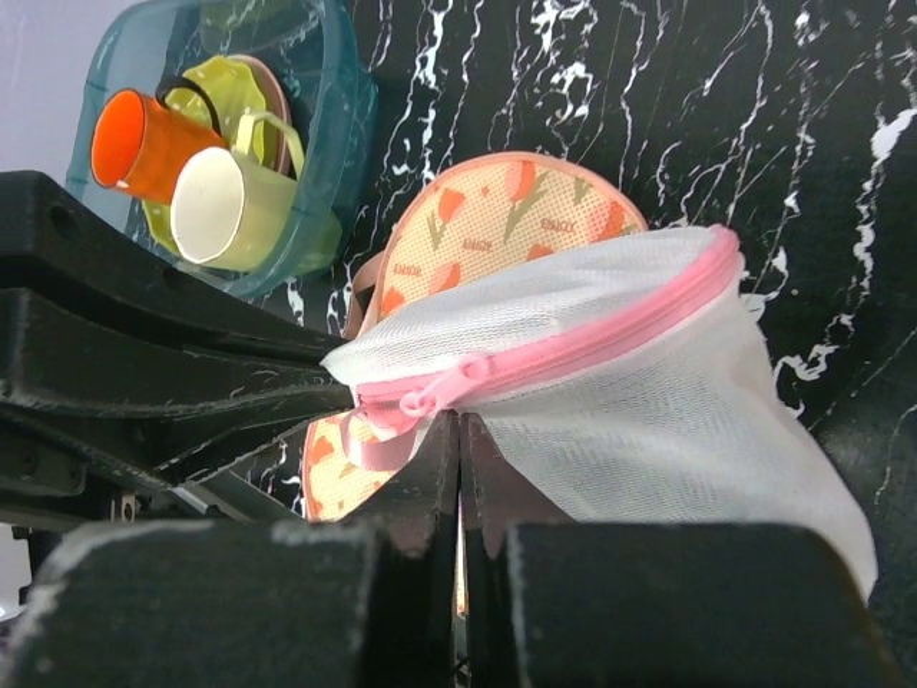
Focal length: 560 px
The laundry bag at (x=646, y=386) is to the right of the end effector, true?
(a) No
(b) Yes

(b)

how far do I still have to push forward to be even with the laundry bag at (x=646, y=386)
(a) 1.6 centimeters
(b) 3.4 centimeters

(a)

